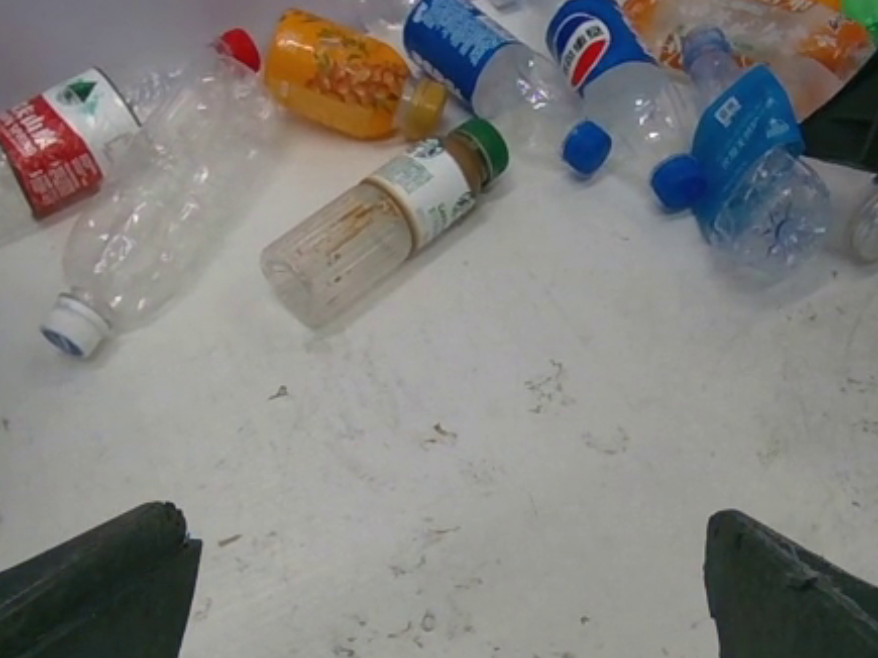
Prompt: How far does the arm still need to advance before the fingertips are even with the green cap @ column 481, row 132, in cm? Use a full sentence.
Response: Only counting the approach direction, the green cap @ column 481, row 132 is forward of the fingertip plane by 40.5 cm.

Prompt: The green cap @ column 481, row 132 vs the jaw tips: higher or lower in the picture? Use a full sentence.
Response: In the picture, the green cap @ column 481, row 132 appears higher than the jaw tips.

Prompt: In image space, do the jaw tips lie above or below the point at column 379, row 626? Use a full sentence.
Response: The jaw tips appear above the point at column 379, row 626 in the photo.

